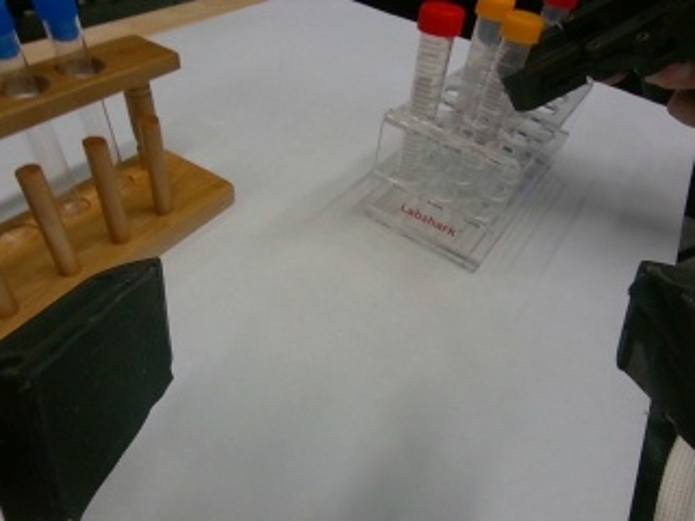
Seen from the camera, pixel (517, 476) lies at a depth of 195 millimeters.
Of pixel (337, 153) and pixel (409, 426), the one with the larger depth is pixel (337, 153).
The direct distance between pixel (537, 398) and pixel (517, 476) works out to 42 millimeters.
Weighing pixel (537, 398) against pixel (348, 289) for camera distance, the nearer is pixel (537, 398).
